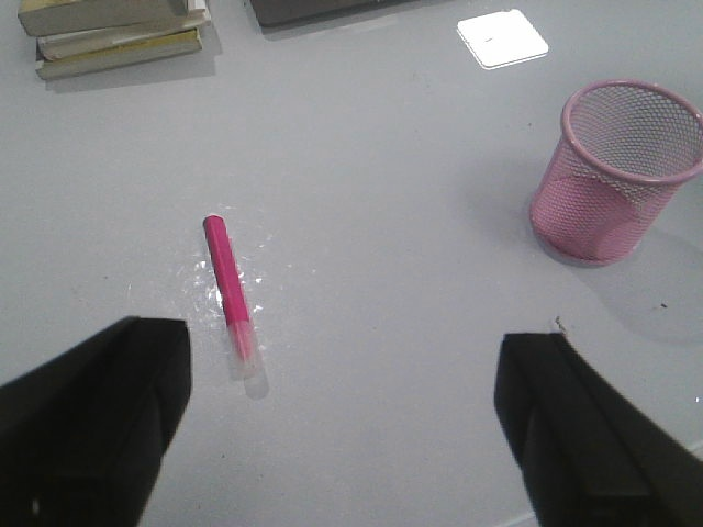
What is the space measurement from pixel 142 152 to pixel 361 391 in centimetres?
27.5

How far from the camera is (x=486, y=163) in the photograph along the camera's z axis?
0.446m

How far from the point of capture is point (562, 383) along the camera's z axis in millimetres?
90

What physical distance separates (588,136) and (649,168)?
0.152 feet

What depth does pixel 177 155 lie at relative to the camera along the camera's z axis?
0.455m

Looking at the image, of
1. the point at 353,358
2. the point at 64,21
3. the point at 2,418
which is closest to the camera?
the point at 2,418

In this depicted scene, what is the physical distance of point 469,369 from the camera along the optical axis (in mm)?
352

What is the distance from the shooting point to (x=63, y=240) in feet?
1.344

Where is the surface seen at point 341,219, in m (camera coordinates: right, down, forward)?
(-0.009, -0.016, 0.418)

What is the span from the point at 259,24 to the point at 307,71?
0.081m

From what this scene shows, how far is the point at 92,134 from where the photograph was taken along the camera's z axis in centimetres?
47.0

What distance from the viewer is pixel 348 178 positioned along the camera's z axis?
44.0cm

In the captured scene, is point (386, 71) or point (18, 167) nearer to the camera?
point (18, 167)

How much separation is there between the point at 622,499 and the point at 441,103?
447 mm

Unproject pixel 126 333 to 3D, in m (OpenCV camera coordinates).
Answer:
(-0.042, 0.017, 0.100)

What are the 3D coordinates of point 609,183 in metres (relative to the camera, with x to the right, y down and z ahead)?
(0.153, -0.033, 0.324)

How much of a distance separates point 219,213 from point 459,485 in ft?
0.841

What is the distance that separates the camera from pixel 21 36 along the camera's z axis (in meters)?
0.547

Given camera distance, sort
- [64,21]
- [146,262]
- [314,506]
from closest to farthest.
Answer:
1. [314,506]
2. [146,262]
3. [64,21]

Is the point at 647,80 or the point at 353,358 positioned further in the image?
the point at 647,80

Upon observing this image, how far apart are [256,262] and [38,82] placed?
29.8cm

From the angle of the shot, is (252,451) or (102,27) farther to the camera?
(102,27)

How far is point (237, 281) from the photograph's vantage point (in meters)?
0.377
